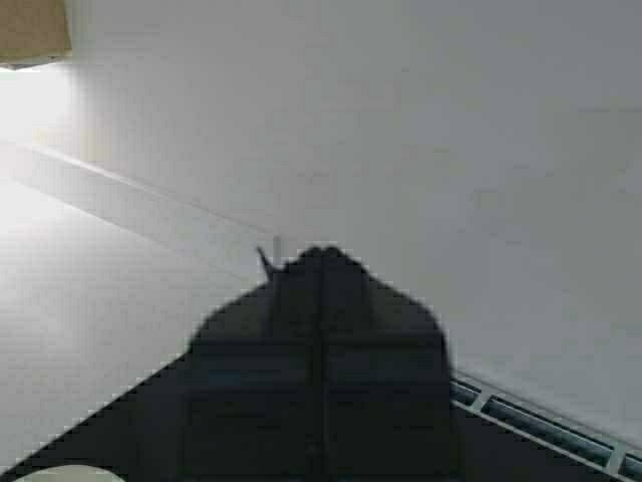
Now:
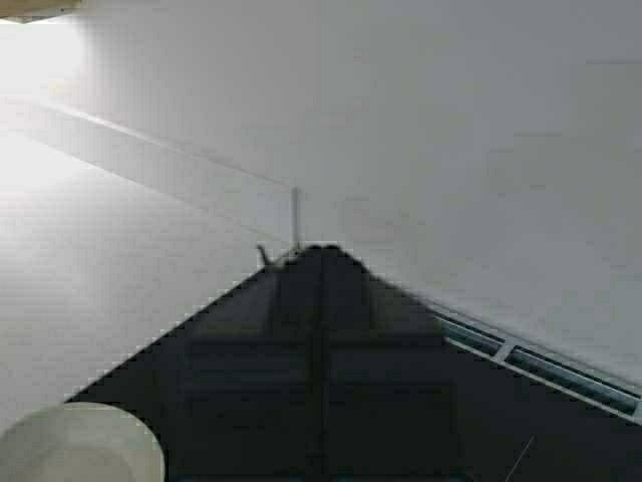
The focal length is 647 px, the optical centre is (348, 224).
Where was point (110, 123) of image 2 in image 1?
[99, 171]
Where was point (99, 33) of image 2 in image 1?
[91, 86]
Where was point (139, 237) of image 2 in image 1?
[123, 284]
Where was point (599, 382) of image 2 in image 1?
[567, 430]
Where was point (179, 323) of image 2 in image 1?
[159, 370]
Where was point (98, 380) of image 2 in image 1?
[73, 428]
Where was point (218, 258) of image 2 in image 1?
[200, 306]
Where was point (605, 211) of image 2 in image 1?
[570, 264]
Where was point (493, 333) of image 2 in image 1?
[468, 382]
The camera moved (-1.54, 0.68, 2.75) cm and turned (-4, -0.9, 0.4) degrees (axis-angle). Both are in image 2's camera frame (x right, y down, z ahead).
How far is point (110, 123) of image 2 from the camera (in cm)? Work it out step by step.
In image 1: (99, 171)
Lens distortion: small
Without the rotation = (99, 171) rotated by (4, 0.9, -0.4) degrees = (108, 127)
Shift in y = 127 - 123 = 4 px, too small to triangulate
Estimated depth: about 115.3 cm
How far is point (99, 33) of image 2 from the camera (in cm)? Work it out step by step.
In image 1: (91, 86)
Lens distortion: small
Without the rotation = (91, 86) rotated by (4, 0.9, -0.4) degrees = (97, 41)
Shift in y = 41 - 33 = 8 px, too small to triangulate
Estimated depth: about 107.0 cm
